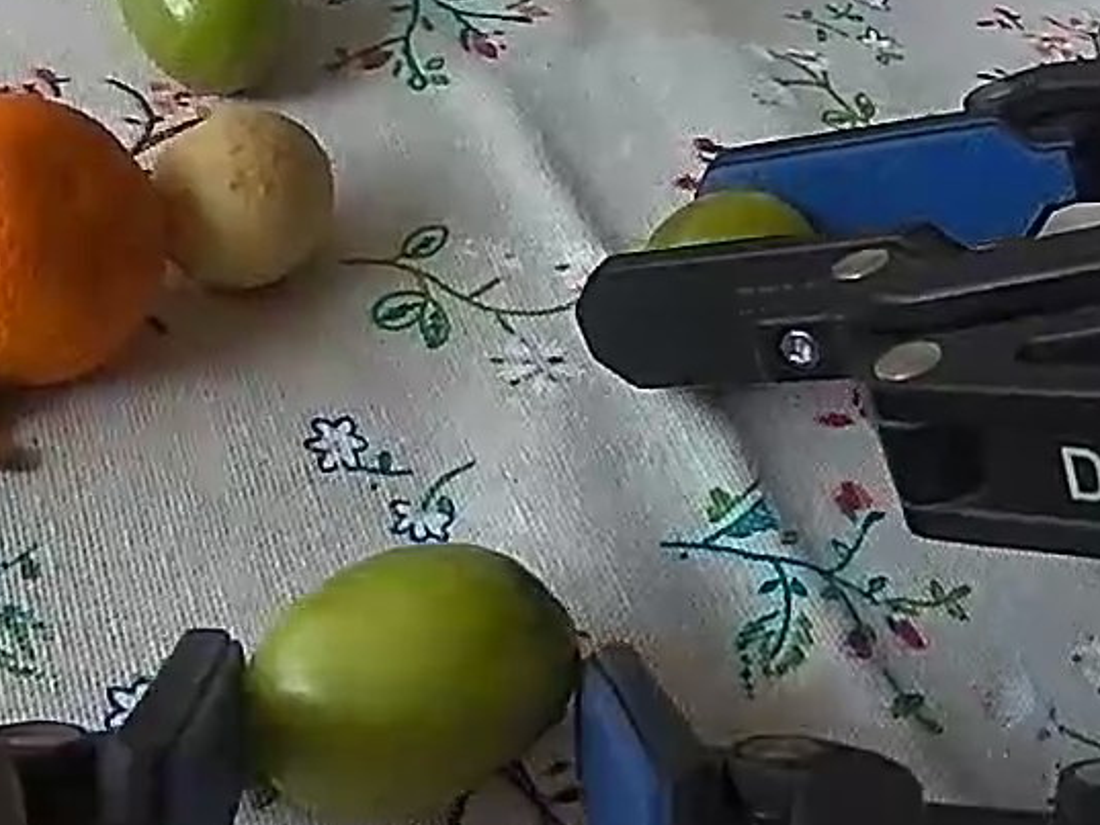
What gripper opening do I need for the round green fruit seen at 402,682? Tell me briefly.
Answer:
I'd say 3.2 centimeters.
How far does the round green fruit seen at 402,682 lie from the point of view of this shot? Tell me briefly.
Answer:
It's roughly 13.7 centimeters from the lens.
